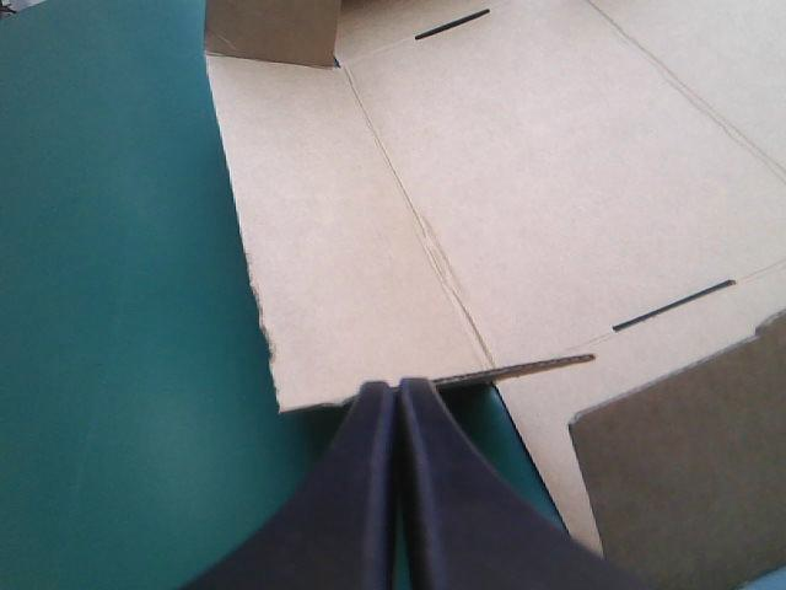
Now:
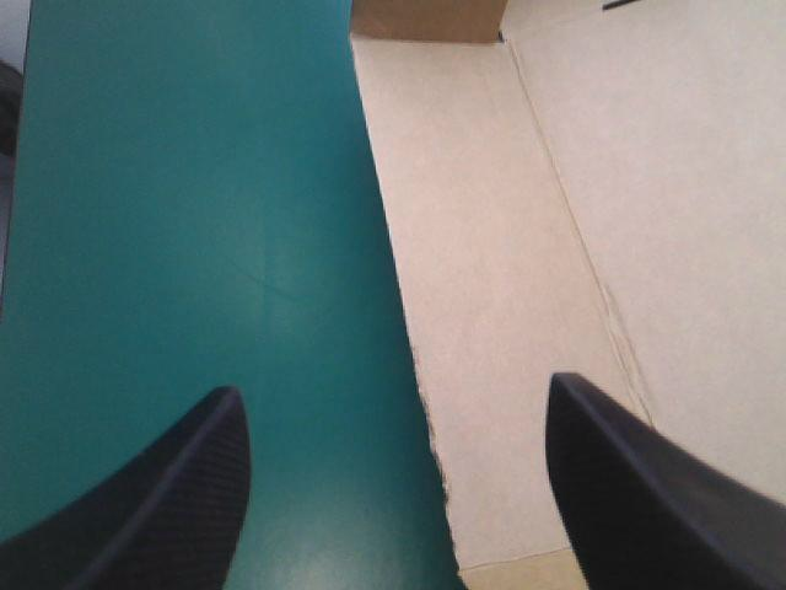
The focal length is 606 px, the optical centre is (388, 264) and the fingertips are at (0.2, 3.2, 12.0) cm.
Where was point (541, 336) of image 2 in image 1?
[365, 248]
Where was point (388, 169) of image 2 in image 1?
[233, 137]
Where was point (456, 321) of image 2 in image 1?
[288, 236]
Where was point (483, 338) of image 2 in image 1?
[312, 248]
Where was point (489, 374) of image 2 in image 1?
[317, 272]
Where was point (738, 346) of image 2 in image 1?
[527, 240]
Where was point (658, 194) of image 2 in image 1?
[461, 150]
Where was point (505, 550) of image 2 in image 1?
[325, 393]
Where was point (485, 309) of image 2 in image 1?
[315, 228]
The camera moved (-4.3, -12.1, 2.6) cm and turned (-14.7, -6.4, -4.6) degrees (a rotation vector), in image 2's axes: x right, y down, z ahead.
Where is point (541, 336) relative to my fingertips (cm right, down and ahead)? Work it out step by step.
In image 1: (365, 248)
Lens distortion: small
Corrected for the turn = (365, 248) rotated by (14.7, 6.4, 4.6) degrees = (441, 88)
Parallax in y = 88 - 336 = -248 px
Pixels from centre = 88 - 264 = -176 px
Depth = (focal length * move down - pixels from centre * move ahead) / parallax = (606 * (-12.1) - (-176) * 2.6) / (-248) = (-7332.6 - (-457.6)) / (-248) = -6875 / (-248) = 27.7 cm
Right of the camera = (x - centre x) * depth / focal length = (541 - 388) * 27.7 / 606 = 7.0 cm
Down from the camera = (y - centre y) * depth / focal length = (336 - 264) * 27.7 / 606 = 3.3 cm
Offset = (right, down, depth) - fingertips = (7.0, 3.3, 27.7) - (0.2, 3.2, 12.0) = (6.8, 0.1, 15.7) cm
Would the fingertips close on that exact spot? no
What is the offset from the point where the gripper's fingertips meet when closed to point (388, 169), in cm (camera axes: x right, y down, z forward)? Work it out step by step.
In image 1: (233, 137)
Lens distortion: small
Corrected for the turn = (233, 137) rotated by (14.7, 6.4, 4.6) degrees = (310, -44)
Parallax in y = -44 - 169 = -213 px
Pixels from centre = -44 - 264 = -308 px
Depth = (focal length * move down - pixels from centre * move ahead) / parallax = (606 * (-12.1) - (-308) * 2.6) / (-213) = (-7332.6 - (-800.8)) / (-213) = -6531.8 / (-213) = 30.7 cm
Right of the camera = (x - centre x) * depth / focal length = (388 - 388) * 30.7 / 606 = 0.0 cm
Down from the camera = (y - centre y) * depth / focal length = (169 - 264) * 30.7 / 606 = -4.8 cm
Offset = (right, down, depth) - fingertips = (0.0, -4.8, 30.7) - (0.2, 3.2, 12.0) = (-0.2, -8.0, 18.7) cm
Would the fingertips close on that exact spot? no
